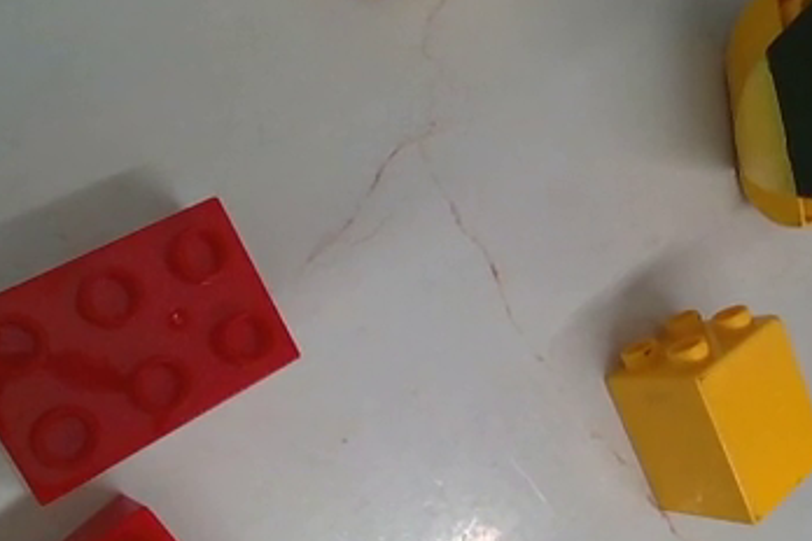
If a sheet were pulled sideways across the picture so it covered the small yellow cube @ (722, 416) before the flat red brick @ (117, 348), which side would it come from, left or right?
right
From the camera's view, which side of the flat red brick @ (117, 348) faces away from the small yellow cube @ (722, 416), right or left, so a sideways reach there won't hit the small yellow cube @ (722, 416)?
left
